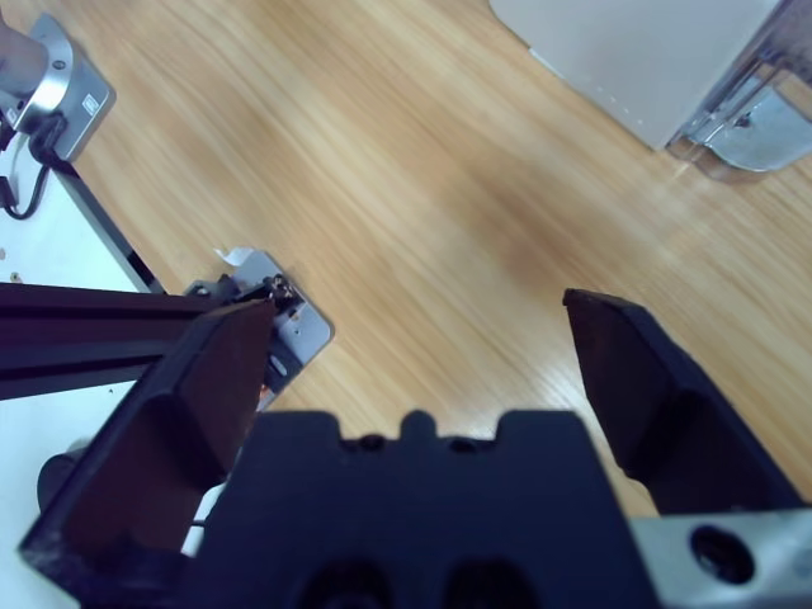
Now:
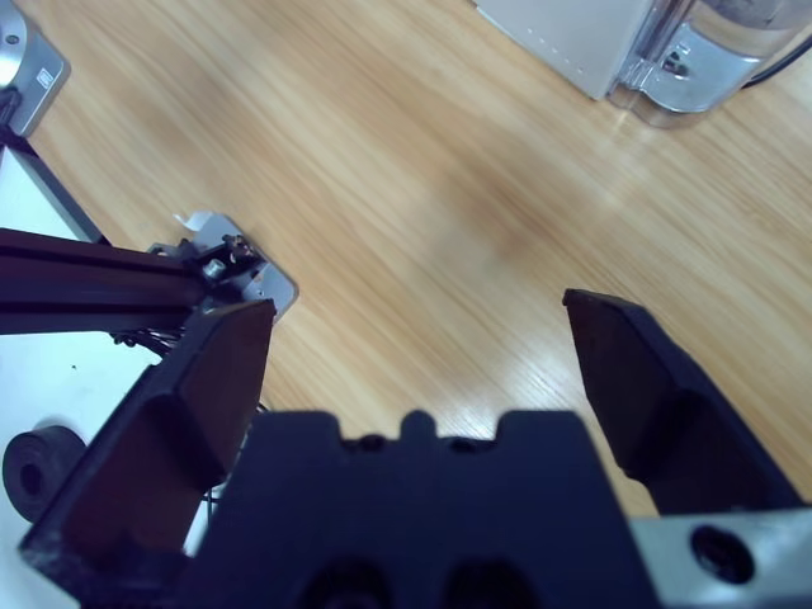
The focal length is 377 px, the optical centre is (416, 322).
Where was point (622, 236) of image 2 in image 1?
[678, 293]
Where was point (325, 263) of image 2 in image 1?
[363, 304]
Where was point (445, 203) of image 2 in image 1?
[489, 249]
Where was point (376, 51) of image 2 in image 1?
[422, 92]
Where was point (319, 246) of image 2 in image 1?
[357, 287]
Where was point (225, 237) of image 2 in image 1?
[265, 280]
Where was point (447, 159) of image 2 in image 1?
[492, 204]
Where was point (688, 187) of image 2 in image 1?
[752, 244]
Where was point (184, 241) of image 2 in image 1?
[224, 277]
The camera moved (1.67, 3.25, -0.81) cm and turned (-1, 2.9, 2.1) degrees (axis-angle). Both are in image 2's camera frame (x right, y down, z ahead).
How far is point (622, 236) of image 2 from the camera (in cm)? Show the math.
Same point in image 1: (678, 293)
Lens distortion: small
With the camera's turn undone = (678, 293) rotated by (1, -2.9, -2.1) degrees = (650, 278)
Shift in y = 278 − 236 = 42 px
Pixels from centre = 278 − 322 = -44 px
Depth = (focal length × move down − pixels from centre × move ahead) / shift = (377 × 3.25 − (-44) × (-0.81)) / 42 = (1225.25 − 35.64) / 42 = 1189.61 / 42 = 28.3 cm
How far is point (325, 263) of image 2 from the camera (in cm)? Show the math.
Same point in image 1: (363, 304)
Lens distortion: small
With the camera's turn undone = (363, 304) rotated by (1, -2.9, -2.1) degrees = (343, 300)
Shift in y = 300 − 263 = 37 px
Pixels from centre = 300 − 322 = -22 px
Depth = (focal length × move down − pixels from centre × move ahead) / shift = (377 × 3.25 − (-22) × (-0.81)) / 37 = (1225.25 − 17.82) / 37 = 1207.43 / 37 = 32.6 cm
